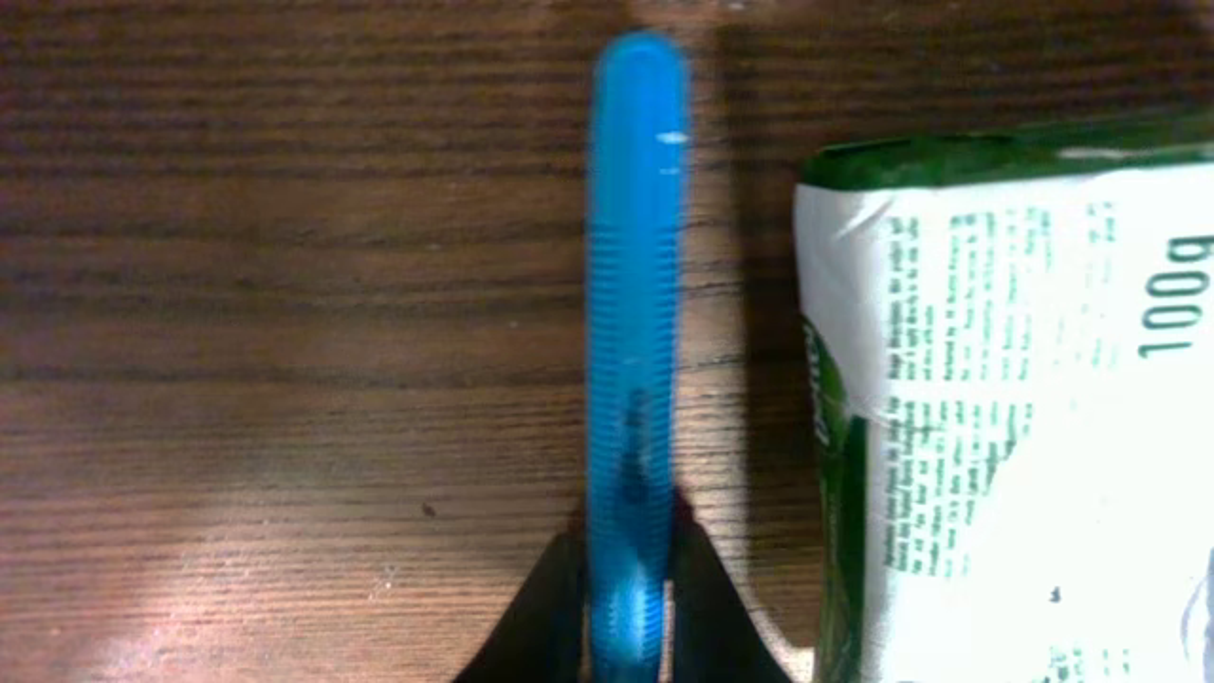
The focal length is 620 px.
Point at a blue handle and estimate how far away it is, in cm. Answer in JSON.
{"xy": [638, 129], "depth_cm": 6.7}
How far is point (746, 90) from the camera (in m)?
0.07
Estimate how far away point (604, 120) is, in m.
0.07
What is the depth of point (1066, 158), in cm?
5.3
